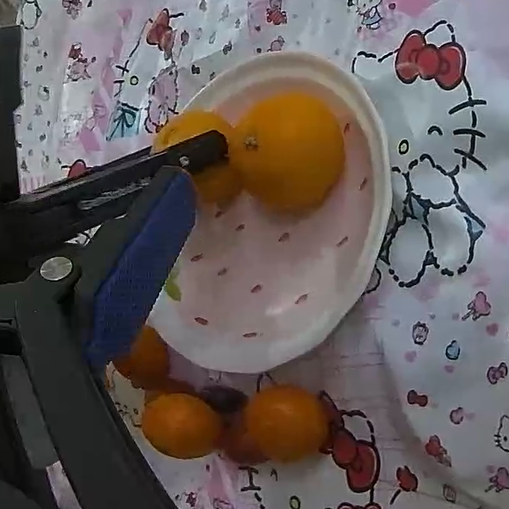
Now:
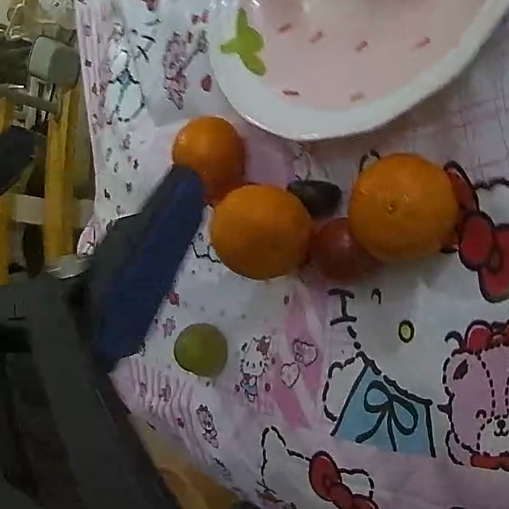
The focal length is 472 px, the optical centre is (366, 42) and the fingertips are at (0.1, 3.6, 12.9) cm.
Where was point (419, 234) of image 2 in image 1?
[296, 445]
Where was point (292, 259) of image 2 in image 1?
[208, 446]
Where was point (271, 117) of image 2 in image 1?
[184, 342]
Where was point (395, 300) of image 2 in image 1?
[288, 479]
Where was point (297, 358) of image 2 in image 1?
out of view
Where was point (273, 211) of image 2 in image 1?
[190, 413]
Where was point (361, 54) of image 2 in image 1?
[256, 296]
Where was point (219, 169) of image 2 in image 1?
[148, 368]
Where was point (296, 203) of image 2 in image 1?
[208, 408]
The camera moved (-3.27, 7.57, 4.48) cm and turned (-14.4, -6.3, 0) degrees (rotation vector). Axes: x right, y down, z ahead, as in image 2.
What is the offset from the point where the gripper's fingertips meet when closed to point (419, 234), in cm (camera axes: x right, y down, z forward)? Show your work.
Match in image 1: (296, 445)
Lens distortion: too large to triangulate
Estimated depth: about 15.9 cm
Right of the camera: about 1.9 cm
Down from the camera: about 6.9 cm
From the fingertips = (right, down, depth) - fingertips = (1.9, 6.9, 15.9) - (0.1, 3.6, 12.9) = (1.8, 3.3, 3.0) cm
Between the fingers? no
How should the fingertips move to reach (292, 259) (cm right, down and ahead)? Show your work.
Match in image 1: (208, 446)
Lens distortion: too large to triangulate
Estimated depth: about 17.9 cm
Right of the camera: about -3.1 cm
Down from the camera: about 9.0 cm
From the fingertips = (right, down, depth) - fingertips = (-3.1, 9.0, 17.9) - (0.1, 3.6, 12.9) = (-3.2, 5.4, 5.0) cm
Between the fingers? no
